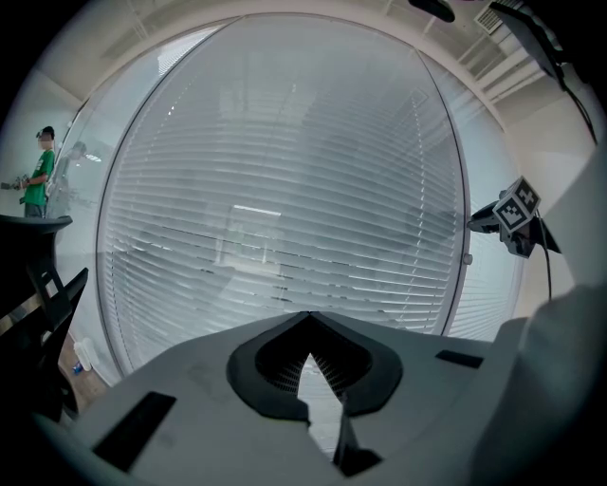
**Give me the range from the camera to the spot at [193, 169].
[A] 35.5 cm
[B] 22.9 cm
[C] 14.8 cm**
B

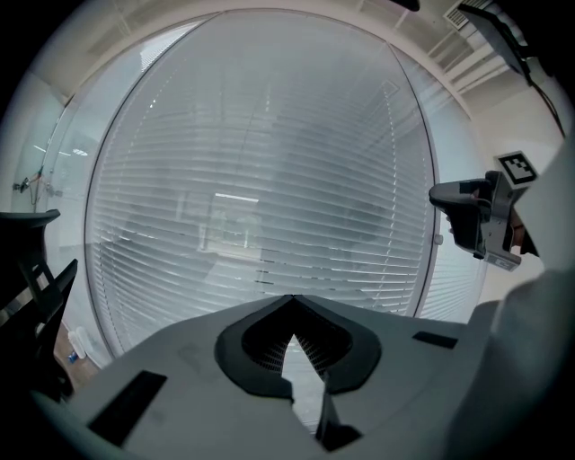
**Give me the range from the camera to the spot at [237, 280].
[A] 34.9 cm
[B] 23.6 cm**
B

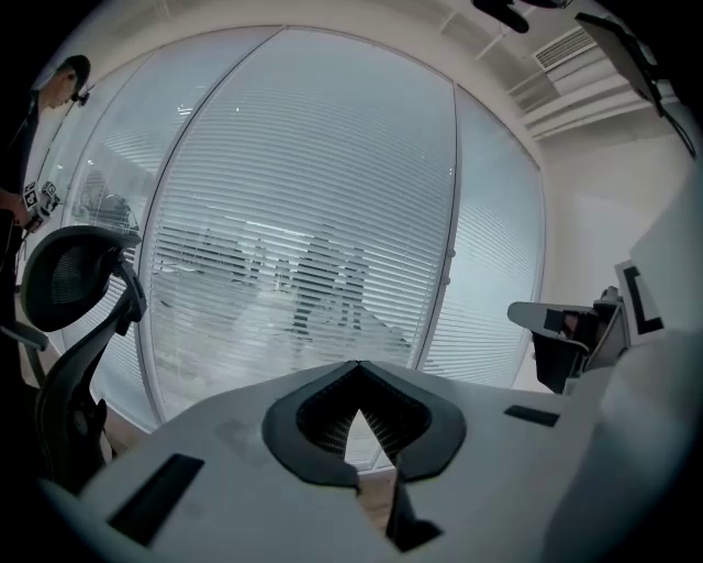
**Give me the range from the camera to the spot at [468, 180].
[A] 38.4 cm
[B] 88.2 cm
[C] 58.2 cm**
C

